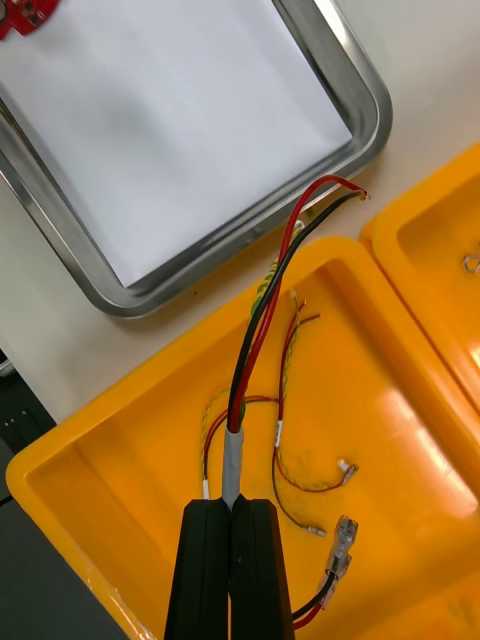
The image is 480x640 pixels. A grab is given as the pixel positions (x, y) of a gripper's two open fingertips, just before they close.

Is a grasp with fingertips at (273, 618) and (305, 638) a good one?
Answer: No

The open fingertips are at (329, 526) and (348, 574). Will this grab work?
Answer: No

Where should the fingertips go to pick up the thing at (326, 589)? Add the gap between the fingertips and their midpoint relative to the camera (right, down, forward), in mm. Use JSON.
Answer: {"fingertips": [[310, 555], [353, 574]], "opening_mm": 41, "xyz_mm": [88, 216, 344]}

